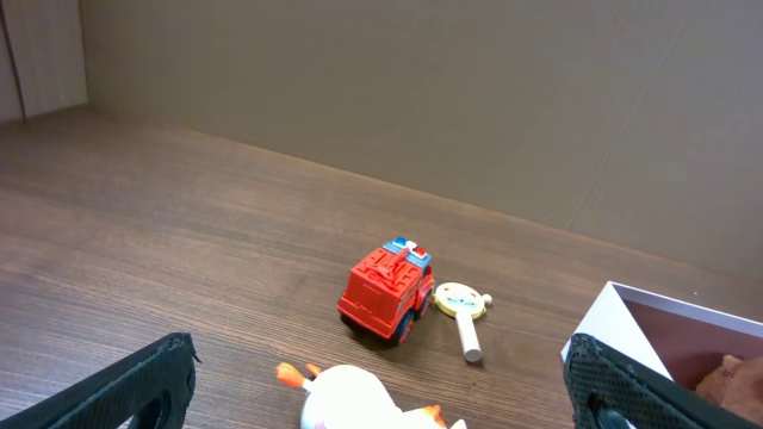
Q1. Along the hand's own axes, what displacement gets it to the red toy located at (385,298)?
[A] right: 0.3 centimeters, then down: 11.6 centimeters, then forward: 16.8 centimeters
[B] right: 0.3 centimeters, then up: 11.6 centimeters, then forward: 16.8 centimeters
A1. [A]

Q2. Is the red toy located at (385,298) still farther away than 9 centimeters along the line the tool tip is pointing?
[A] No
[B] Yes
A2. [B]

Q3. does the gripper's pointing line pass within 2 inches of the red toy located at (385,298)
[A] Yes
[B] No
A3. [B]

